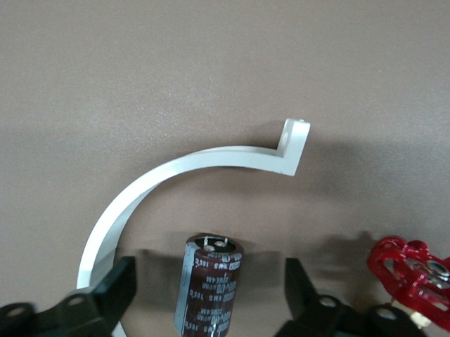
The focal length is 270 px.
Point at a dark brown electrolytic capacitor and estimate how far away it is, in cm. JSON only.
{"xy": [213, 256], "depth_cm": 12.9}
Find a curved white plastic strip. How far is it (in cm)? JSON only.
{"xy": [282, 161], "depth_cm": 12.4}
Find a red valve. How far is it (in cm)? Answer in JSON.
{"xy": [413, 275], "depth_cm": 11.4}
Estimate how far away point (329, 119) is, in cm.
14.6
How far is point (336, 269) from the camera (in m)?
0.153
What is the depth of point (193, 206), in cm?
15.5
